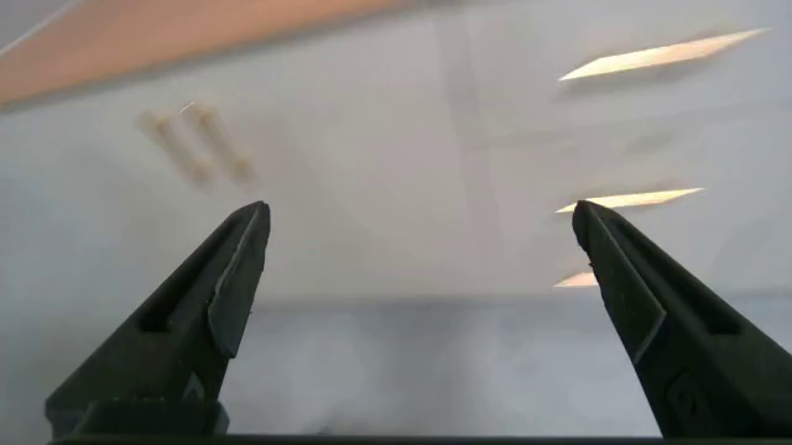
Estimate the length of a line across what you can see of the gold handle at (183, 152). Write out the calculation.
Actual size ≈ 13.3 cm
Edge pixels: (144, 113), (207, 175)
Size in the image = sqrt((207 - 144)^2 + (175 - 113)^2) = 88 px
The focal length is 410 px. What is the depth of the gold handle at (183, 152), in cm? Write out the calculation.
Distance from the camera = focal length * actual size / size in the image = 410 * 13.3 / 88 = 62.0 cm
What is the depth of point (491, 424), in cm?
85.4
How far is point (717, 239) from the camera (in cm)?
67.3
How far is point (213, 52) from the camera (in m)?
0.501
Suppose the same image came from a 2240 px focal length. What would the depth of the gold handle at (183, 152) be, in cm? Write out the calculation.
Distance from the camera = focal length * actual size / size in the image = 2240 * 13.3 / 88 = 338.5 cm
